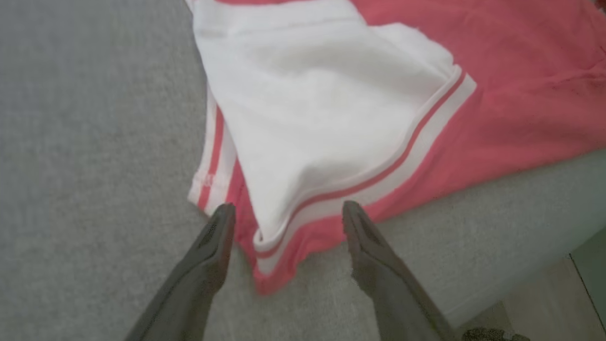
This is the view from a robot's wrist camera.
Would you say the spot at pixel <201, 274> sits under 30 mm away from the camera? No.
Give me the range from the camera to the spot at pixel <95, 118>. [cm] 10.9 cm.
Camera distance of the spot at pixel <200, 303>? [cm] 6.8 cm.
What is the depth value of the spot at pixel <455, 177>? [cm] 15.9 cm.
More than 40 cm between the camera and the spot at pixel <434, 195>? No.
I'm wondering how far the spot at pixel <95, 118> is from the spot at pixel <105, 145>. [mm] 14 mm.
